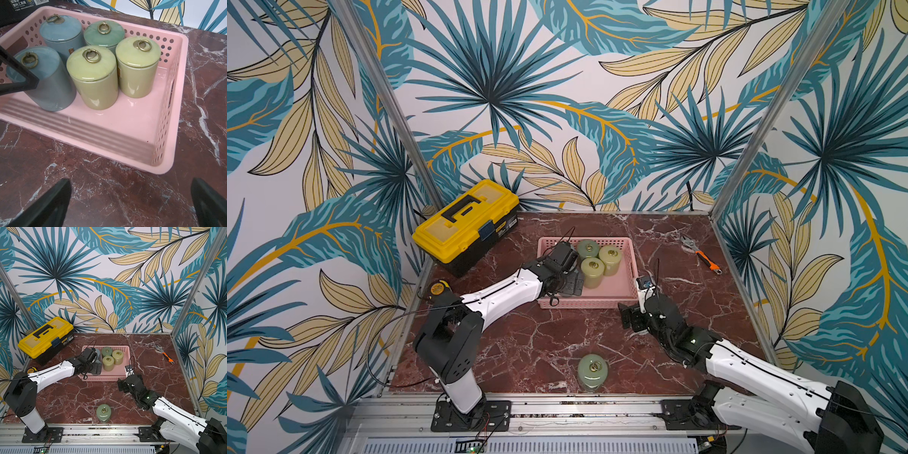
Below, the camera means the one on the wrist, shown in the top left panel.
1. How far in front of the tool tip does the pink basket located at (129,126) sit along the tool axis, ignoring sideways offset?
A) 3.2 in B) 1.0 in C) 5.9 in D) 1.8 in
C
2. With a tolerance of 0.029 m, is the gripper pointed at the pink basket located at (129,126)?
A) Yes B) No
B
